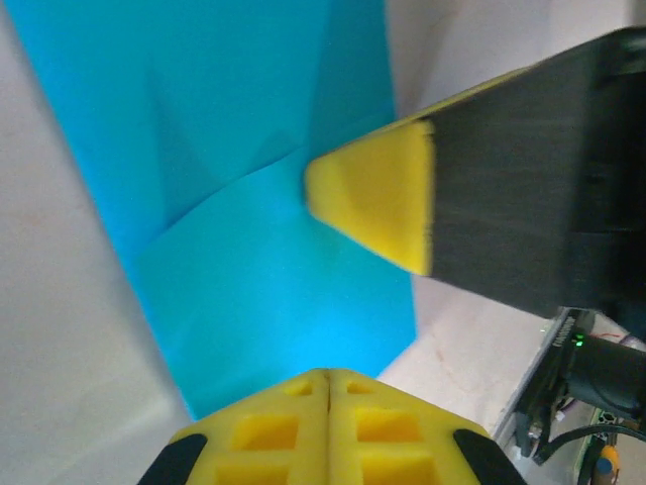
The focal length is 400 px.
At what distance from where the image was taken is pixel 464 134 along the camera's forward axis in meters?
0.083

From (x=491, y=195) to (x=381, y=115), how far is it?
5.8 centimetres

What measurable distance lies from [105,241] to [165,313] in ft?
0.071

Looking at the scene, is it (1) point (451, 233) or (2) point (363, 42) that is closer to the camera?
(1) point (451, 233)

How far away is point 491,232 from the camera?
0.087m

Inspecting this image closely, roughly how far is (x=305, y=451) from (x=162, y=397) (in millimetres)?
51

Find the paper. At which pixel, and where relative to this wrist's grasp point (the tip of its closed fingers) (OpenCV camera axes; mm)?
(252, 283), offset (-21, -24, 14)

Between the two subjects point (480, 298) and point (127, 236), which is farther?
point (480, 298)

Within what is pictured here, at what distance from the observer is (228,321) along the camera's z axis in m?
0.104

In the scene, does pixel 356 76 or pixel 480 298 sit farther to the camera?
pixel 480 298

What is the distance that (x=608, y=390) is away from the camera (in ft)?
1.109

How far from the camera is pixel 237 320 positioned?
0.106 m

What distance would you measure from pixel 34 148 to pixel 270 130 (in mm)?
51

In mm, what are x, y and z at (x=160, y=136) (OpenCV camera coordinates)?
(-34, -22, 82)

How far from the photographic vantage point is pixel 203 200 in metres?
0.092

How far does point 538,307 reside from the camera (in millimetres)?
90

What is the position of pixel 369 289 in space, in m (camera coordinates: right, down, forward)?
(0.017, 0.017, 0.145)

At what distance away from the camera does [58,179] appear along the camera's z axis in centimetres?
7.1
